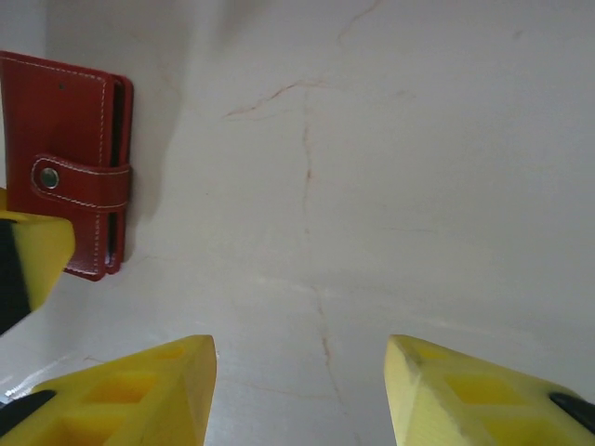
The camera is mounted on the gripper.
I'd like the distance from the camera to point (344, 311). I need it in mm. Tell me briefly.
The estimated depth of point (344, 311) from the camera is 150mm.

I'd like the distance from the camera to point (507, 37). I need it in mm. Tell me briefly.
The estimated depth of point (507, 37) from the camera is 109mm.

I'd like the distance from the camera to point (568, 106). I need it in mm. Tell me briefly.
The estimated depth of point (568, 106) from the camera is 106mm.

I'd like the distance from the camera to point (59, 58). I need it in mm. Tell me briefly.
The estimated depth of point (59, 58) from the camera is 189mm.

